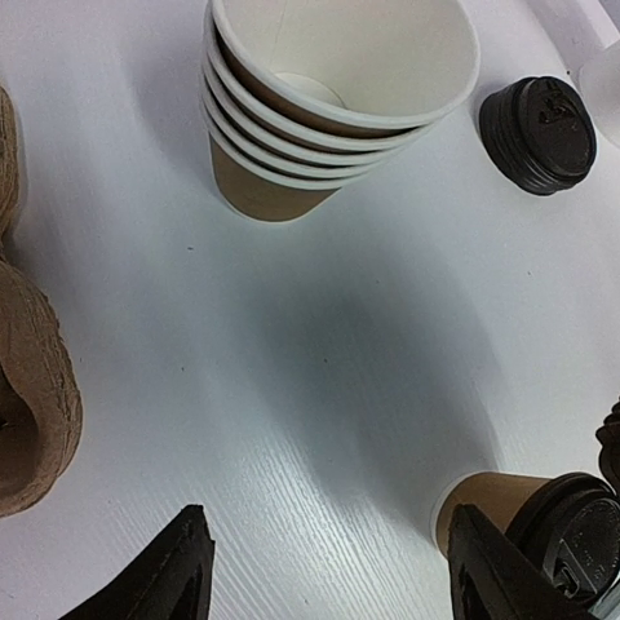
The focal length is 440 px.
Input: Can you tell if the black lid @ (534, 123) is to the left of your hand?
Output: No.
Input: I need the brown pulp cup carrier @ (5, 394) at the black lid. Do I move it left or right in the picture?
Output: Right.
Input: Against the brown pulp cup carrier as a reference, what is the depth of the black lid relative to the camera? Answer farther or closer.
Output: Farther.
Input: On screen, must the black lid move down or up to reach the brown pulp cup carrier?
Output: Down.
